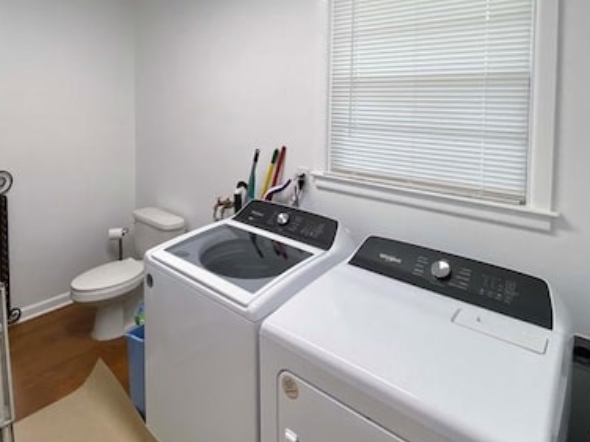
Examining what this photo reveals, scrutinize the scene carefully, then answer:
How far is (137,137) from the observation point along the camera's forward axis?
354 cm

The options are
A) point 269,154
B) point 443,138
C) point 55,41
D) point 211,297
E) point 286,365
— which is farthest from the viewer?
point 55,41

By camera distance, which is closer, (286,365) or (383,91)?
(286,365)

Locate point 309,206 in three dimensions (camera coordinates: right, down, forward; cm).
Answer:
(7, -7, 238)

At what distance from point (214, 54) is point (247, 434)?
2.25m

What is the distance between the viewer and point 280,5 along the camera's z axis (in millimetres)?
2424

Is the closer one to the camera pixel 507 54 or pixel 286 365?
pixel 286 365

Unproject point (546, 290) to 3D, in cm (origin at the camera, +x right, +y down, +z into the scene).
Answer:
(79, 23, 151)

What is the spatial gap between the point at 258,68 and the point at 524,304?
1827mm

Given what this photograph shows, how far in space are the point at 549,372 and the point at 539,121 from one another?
0.92m

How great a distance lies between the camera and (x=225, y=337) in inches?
58.8

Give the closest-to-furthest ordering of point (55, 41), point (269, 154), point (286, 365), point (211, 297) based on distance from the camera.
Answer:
point (286, 365), point (211, 297), point (269, 154), point (55, 41)

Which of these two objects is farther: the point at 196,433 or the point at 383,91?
the point at 383,91

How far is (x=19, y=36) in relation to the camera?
9.29 feet

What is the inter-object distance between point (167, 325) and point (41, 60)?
2.32 metres

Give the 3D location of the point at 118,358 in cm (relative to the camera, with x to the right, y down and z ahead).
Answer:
(-111, 86, 265)

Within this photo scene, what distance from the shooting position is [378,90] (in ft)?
6.93

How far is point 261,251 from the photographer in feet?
6.36

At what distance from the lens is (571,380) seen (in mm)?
1647

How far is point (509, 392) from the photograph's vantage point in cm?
106

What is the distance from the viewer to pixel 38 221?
3065 millimetres

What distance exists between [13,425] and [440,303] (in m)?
1.97

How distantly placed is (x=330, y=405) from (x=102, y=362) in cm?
192
